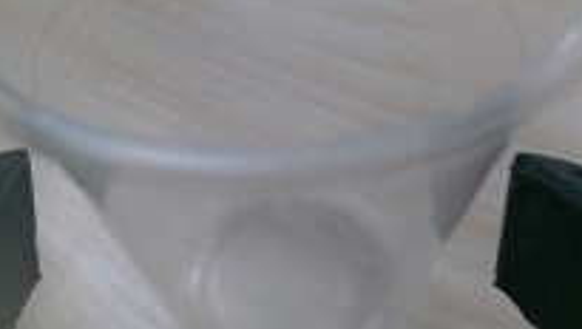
Question: camera to the spot at pixel (557,165) distance pls
Report lengths in cm.
Answer: It's about 9.5 cm away.

Question: I'd like the distance from the camera to the spot at pixel (557,256). Report lengths in cm.
Answer: That's 8.9 cm.

Question: What's the distance from my viewpoint to the spot at pixel (540,310) in cm?
Answer: 9.4 cm, roughly.

Question: What depth does the camera see the spot at pixel (222,114) at in cm?
Answer: Roughly 16.7 cm from the viewpoint.

Question: Distance, the spot at pixel (418,12) to the spot at pixel (356,236) in cm?
Answer: I get 8.4 cm.

Question: How far away does the spot at pixel (356,236) sit from the point where this was shot in cm?
Answer: I'd say 13.9 cm.

Question: I want to know how far the spot at pixel (222,114) is from the spot at pixel (557,165). Report lengths in cm.
Answer: Looks like 9.3 cm.

